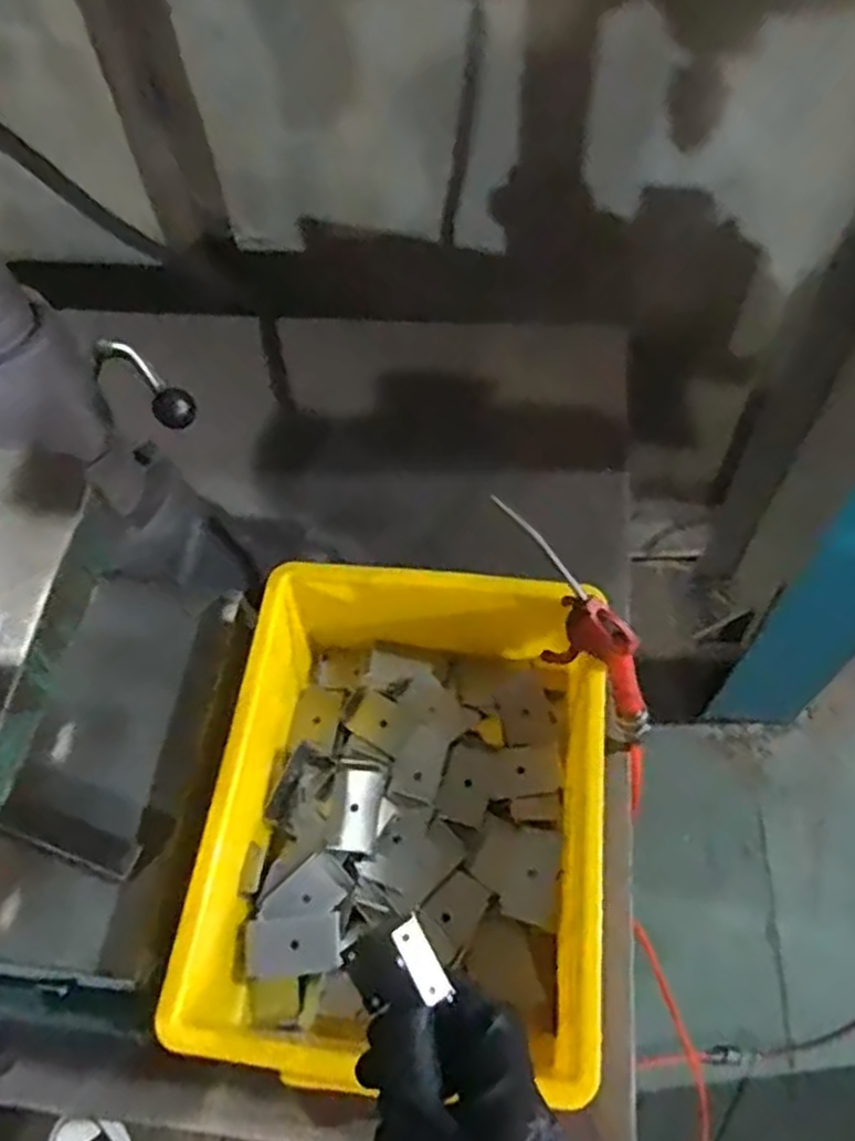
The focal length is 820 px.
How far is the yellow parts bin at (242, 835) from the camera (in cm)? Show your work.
Opposite edges: (352, 565), (352, 1091)
Actual size ~ 38.5 cm
Size in the image = 1091 - 565 = 526 px
Distance = focal length * actual size / size in the image = 820 * 38.5 / 526 = 60.0 cm
